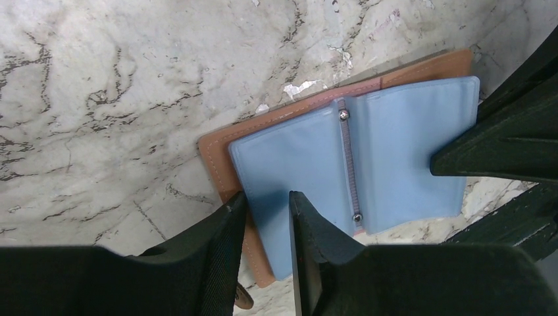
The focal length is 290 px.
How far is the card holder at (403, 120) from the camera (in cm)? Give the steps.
True size: about 12.0 cm
Edges: (251, 210), (462, 132)
Size in the image = sqrt((462 - 251)^2 + (210 - 132)^2) = 225 px
Depth = focal length * true size / size in the image = 290 * 12.0 / 225 = 15.5 cm
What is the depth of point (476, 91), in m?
0.141
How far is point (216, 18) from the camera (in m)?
0.120
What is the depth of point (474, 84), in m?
0.140
